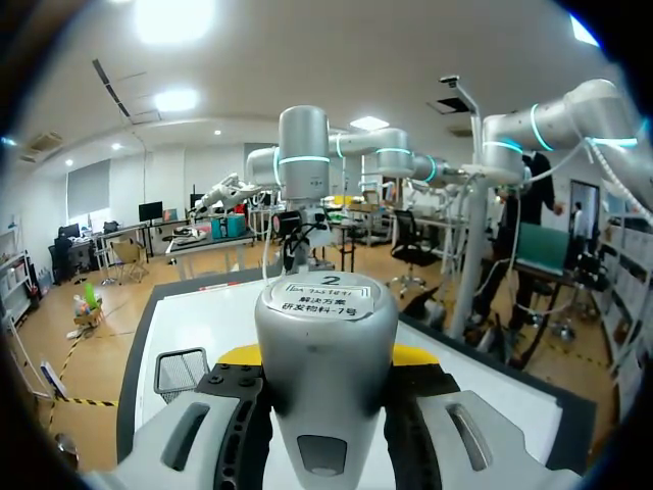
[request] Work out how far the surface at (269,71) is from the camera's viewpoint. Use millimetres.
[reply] 1874mm.
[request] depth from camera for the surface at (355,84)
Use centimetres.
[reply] 227.7cm.
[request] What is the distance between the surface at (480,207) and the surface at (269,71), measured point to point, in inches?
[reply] 106.0in.
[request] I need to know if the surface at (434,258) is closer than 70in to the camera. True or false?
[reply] False.
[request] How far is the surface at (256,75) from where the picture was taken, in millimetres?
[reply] 1892mm.
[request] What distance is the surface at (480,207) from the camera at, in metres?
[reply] 0.837m.
